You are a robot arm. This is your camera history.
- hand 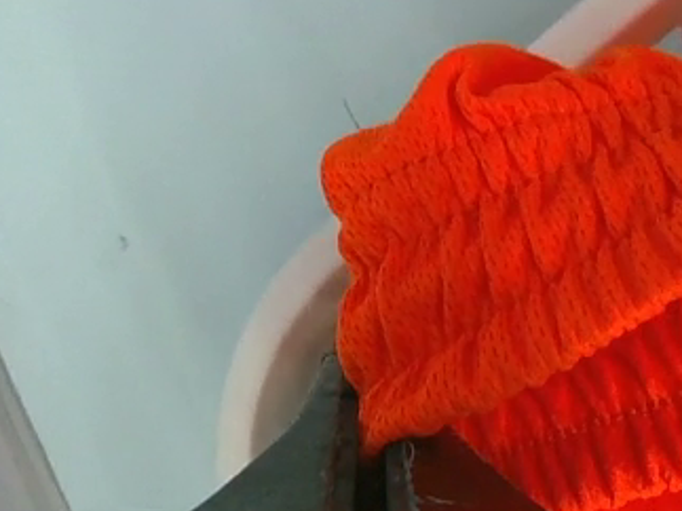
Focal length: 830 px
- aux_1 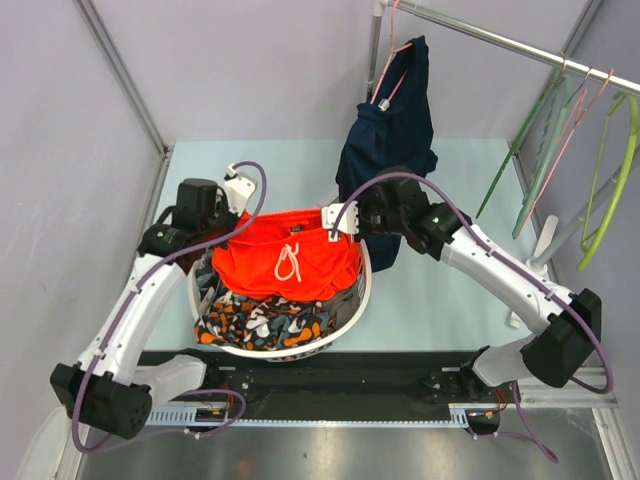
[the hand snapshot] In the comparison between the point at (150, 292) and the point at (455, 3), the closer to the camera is the point at (455, 3).
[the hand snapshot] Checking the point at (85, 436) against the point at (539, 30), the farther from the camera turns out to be the point at (85, 436).
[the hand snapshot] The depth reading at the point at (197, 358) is 42 centimetres.
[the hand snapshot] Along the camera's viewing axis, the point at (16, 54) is 45 centimetres out.
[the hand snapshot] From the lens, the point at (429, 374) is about 11 centimetres away.
